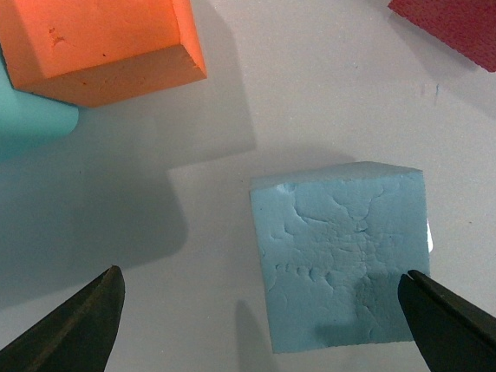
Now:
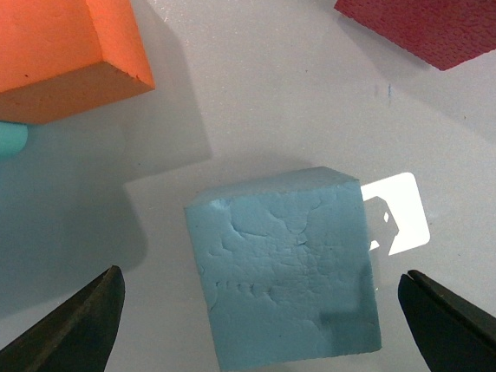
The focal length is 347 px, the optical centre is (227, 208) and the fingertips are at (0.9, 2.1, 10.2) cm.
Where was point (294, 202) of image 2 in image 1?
[357, 189]
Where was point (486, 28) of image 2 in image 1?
out of view
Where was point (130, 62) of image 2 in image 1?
[194, 49]
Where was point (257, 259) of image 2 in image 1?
[318, 244]
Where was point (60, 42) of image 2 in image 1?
[139, 23]
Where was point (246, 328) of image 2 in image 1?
[302, 311]
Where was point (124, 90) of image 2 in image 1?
[181, 77]
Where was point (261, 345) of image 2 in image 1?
[315, 328]
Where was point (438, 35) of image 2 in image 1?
[495, 36]
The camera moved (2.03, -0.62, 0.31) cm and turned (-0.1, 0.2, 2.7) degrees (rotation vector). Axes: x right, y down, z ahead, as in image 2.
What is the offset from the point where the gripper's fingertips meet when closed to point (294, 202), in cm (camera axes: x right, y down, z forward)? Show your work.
In image 1: (357, 189)
Lens distortion: small
Corrected for the turn = (357, 189) rotated by (0.1, -0.2, -2.7) degrees = (355, 182)
Shift in x = 355 - 294 = 61 px
Pixels from centre = 355 - 227 = 128 px
Depth = (focal length * move right - pixels from centre * move ahead) / shift = (347 * 2.03 - 128 * 0.31) / 61 = (704.41 - 39.68) / 61 = 664.73 / 61 = 10.9 cm
Right of the camera = (x - centre x) * depth / focal length = (294 - 227) * 10.9 / 347 = 2.1 cm
Down from the camera = (y - centre y) * depth / focal length = (202 - 208) * 10.9 / 347 = -0.2 cm
From the fingertips = (right, down, depth) - fingertips = (2.1, -0.2, 10.9) - (0.9, 2.1, 10.2) = (1.2, -2.3, 0.7) cm
Would the fingertips close on that exact spot? no
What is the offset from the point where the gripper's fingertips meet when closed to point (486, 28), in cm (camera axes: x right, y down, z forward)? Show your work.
In image 1: out of view, so can't triangulate
Depth by eye: about 11.2 cm
Right of the camera: about 8.5 cm
Down from the camera: about -5.9 cm
From the fingertips = (right, down, depth) - fingertips = (8.5, -5.9, 11.2) - (0.9, 2.1, 10.2) = (7.6, -8.0, 1.0) cm
Would the fingertips close on that exact spot? no
